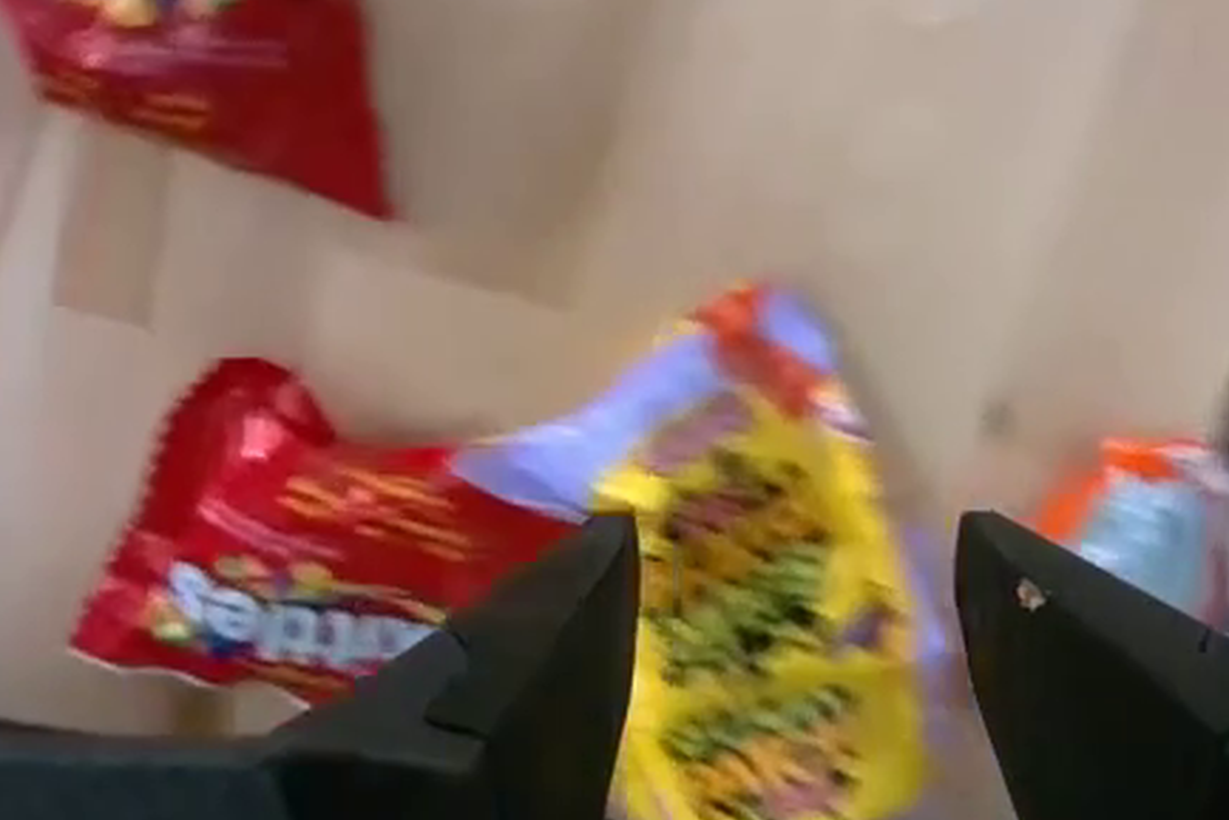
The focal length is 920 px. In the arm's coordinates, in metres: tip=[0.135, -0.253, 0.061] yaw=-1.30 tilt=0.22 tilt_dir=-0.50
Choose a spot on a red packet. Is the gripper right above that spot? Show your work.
Red packet: pixel (265, 563)
Where the gripper would land: (745, 465)
Error right in the picture ≈ -0.081 m
Error up in the picture ≈ -0.018 m
Picture right, in the arm's axes = (cos(yaw), sin(yaw)) = (cos(-1.30), sin(-1.30)) = (0.267, -0.964)
Picture up, in the arm's axes = (-sin(yaw), cos(yaw)) = (0.964, 0.267)
Move = error right × picture right + error up × picture up = -0.081 × (0.267, -0.964) + (-0.018) × (0.964, 0.267) = (-0.039, 0.073) m
New position = tip + move = (0.135, -0.253) + (-0.039, 0.073) = (0.096, -0.180) m
Distance to move = √((-0.039)² + 0.073²) = 0.083 m
Lined up (within 0.02 m)? 0.083 ≥ 0.02, so no
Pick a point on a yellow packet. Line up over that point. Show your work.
Yellow packet: pixel (762, 588)
Where the gripper would land: (745, 465)
Error right in the picture ≈ 0.003 m
Error up in the picture ≈ -0.022 m
Picture right, in the arm's axes = (cos(yaw), sin(yaw)) = (cos(-1.30), sin(-1.30)) = (0.267, -0.964)
Picture up, in the arm's axes = (-sin(yaw), cos(yaw)) = (0.964, 0.267)
Move = error right × picture right + error up × picture up = 0.003 × (0.267, -0.964) + (-0.022) × (0.964, 0.267) = (-0.020, -0.009) m
New position = tip + move = (0.135, -0.253) + (-0.020, -0.009) = (0.115, -0.262) m
Distance to move = √((-0.020)² + (-0.009)²) = 0.022 m
Already lined up (within 0.02 m)? 0.022 ≥ 0.02, so no
